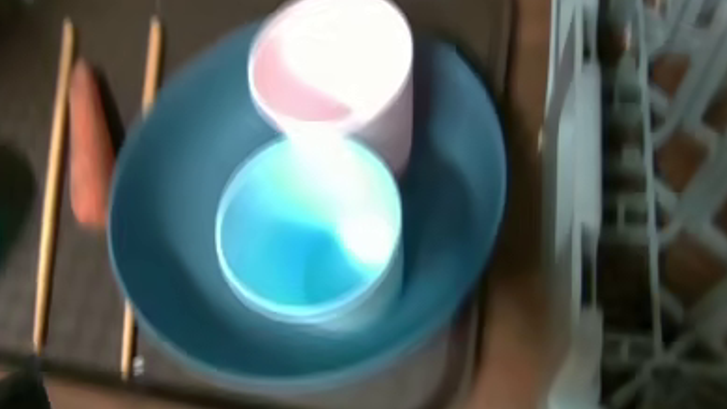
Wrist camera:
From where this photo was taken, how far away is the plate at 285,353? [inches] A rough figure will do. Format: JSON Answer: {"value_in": 12}
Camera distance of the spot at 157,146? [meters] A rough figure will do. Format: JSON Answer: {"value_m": 0.33}
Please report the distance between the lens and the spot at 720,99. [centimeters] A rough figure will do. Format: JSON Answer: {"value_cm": 31}
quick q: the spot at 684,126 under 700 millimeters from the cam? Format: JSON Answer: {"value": true}
